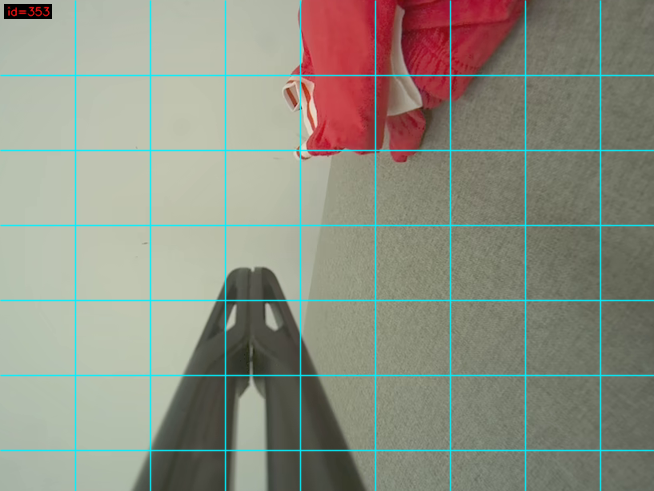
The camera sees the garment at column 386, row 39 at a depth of 6.5 inches.
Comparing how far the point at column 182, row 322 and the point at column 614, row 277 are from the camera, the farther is the point at column 182, row 322.
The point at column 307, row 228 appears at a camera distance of 25.2 inches.
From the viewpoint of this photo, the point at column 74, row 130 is 18.9 inches away.
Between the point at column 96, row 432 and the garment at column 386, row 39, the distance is 35.8 inches.
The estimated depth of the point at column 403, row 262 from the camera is 9.5 inches.
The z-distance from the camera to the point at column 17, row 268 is 21.4 inches.
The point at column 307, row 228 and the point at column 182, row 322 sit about 10.9 inches from each other.
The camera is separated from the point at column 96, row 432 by 29.7 inches.
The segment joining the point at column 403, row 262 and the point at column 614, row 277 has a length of 4.7 inches.
